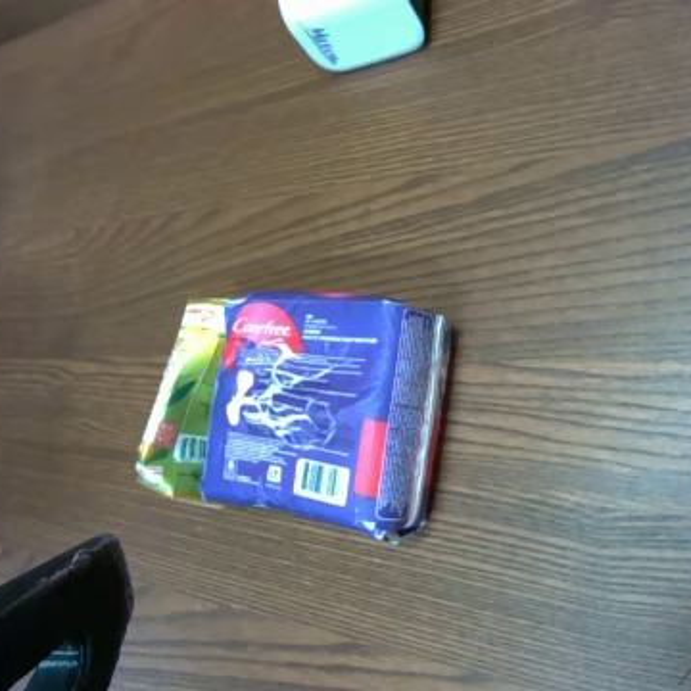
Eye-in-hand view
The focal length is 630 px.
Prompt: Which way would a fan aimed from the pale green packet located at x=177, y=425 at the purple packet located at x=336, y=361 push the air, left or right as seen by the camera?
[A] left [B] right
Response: B

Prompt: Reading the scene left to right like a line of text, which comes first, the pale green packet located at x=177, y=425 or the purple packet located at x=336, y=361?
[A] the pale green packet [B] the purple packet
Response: A

